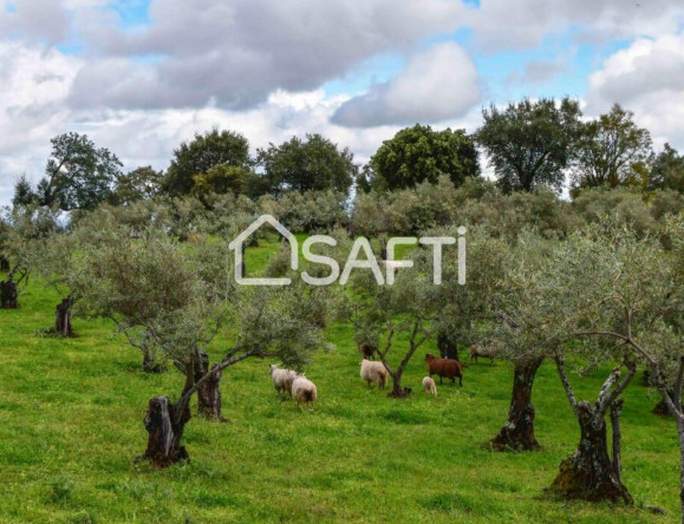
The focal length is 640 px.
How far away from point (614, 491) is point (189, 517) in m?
13.6

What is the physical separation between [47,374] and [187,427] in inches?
465

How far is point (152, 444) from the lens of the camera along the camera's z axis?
70.0ft

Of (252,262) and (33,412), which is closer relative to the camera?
(33,412)

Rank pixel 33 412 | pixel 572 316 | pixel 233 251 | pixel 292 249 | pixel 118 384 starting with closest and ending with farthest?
pixel 572 316 → pixel 33 412 → pixel 118 384 → pixel 233 251 → pixel 292 249

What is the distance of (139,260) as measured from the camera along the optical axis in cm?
2190

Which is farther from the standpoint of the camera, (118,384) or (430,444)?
(118,384)

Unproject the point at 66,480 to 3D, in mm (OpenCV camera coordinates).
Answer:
(-7700, 6132, 17921)

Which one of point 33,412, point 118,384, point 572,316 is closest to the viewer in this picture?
point 572,316

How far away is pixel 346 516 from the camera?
1813 cm

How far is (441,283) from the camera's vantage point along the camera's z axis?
31689 millimetres

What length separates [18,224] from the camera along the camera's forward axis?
57.3 m

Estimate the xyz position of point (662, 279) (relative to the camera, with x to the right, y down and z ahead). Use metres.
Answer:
(8.92, 0.48, 17.74)

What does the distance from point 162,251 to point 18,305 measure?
135 feet

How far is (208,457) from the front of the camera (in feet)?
75.7

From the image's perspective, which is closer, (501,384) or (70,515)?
(70,515)

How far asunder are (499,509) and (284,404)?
614 inches

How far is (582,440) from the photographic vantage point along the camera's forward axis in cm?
2115

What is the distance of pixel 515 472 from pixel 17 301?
47.8 metres

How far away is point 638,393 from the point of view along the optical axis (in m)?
40.7

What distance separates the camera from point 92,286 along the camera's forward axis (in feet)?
72.1

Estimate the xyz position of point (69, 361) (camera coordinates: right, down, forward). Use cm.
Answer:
(-1599, 585, 3757)

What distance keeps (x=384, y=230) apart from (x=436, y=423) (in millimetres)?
49063
